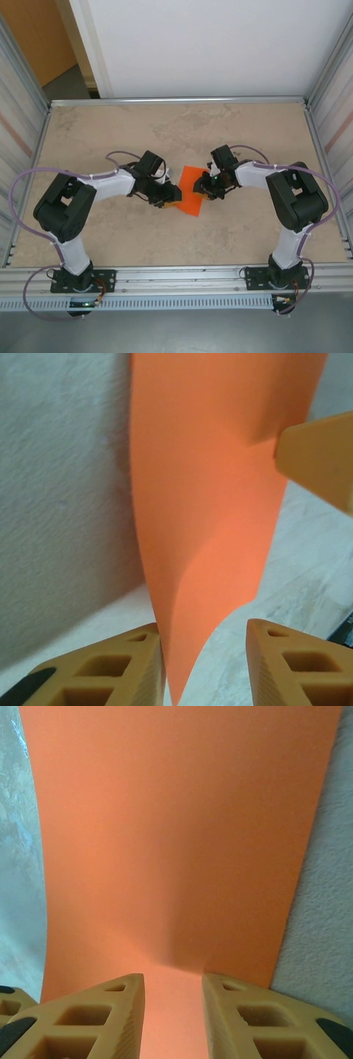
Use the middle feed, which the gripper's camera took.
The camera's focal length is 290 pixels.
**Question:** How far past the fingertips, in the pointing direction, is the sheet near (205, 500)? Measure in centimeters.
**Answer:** 3.7 cm

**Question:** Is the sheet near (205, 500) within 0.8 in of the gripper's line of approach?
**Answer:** no

